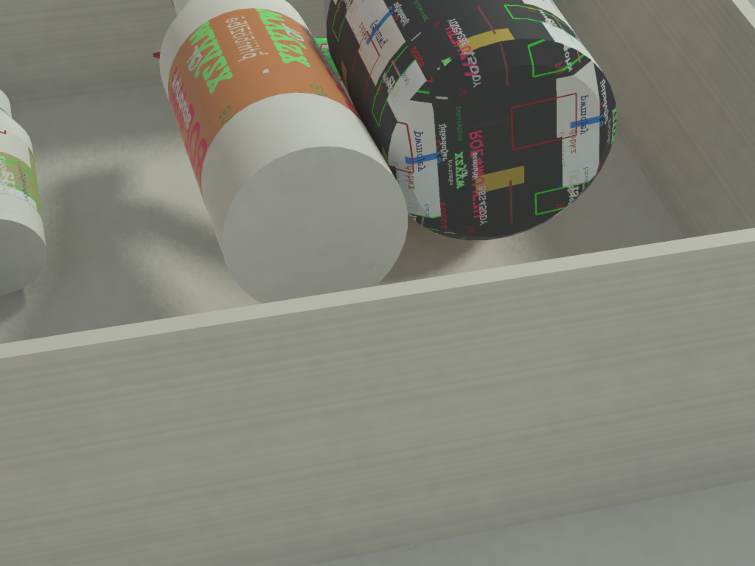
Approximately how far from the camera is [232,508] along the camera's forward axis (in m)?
0.52

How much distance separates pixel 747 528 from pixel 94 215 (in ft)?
0.99

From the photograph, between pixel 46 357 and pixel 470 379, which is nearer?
pixel 46 357

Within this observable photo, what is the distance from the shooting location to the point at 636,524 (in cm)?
56.5

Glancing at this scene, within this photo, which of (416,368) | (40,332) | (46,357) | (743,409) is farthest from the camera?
(40,332)

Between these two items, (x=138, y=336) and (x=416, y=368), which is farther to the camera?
(x=416, y=368)

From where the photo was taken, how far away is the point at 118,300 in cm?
63.9

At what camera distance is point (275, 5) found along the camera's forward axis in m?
0.59

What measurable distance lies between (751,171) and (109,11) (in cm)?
30.0

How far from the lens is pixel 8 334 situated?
62.2 centimetres

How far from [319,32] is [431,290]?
31.2 cm

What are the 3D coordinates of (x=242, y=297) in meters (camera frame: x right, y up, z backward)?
(-0.055, -0.006, -0.643)

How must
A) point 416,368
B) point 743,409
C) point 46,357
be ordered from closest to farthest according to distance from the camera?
point 46,357, point 416,368, point 743,409

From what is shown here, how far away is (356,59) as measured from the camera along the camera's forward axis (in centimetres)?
54.3

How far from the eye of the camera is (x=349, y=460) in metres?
0.52

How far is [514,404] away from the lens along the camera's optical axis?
0.52m

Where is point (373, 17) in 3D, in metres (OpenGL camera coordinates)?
(-0.001, 0.091, -0.538)

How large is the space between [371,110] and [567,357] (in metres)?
0.10

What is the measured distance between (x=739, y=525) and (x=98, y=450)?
9.21 inches

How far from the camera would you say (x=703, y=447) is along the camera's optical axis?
1.842 ft

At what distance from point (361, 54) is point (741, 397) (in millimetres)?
177

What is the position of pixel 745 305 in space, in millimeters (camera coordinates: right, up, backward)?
(120, -7, -517)
